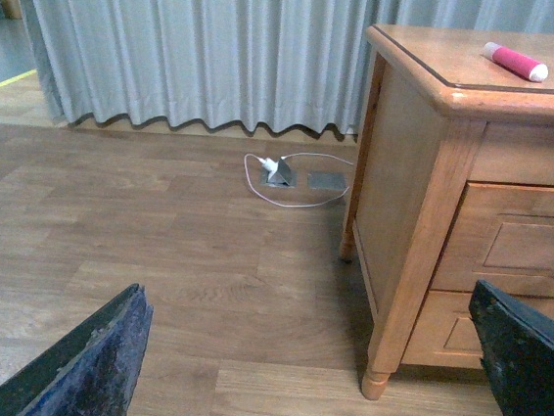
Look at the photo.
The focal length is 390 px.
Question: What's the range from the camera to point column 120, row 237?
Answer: 103.2 cm.

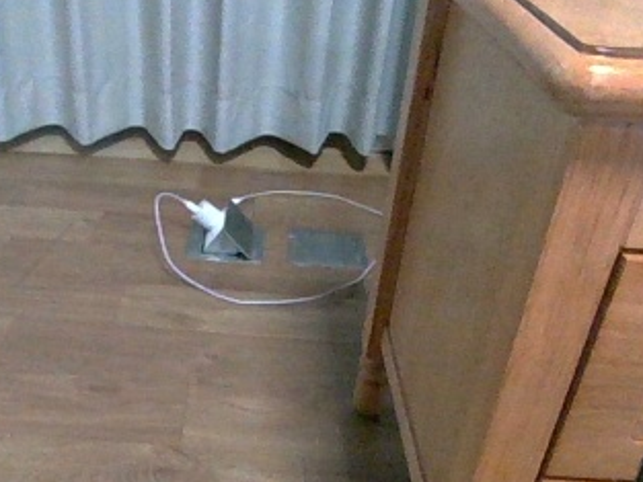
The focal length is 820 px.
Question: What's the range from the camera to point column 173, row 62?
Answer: 158.8 cm.

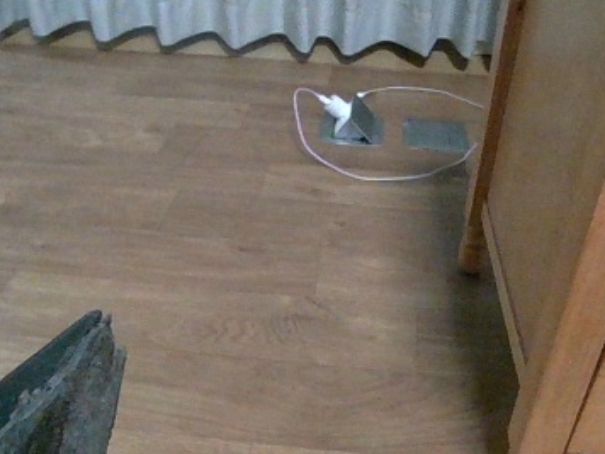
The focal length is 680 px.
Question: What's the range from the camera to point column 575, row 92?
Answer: 49.6 cm.

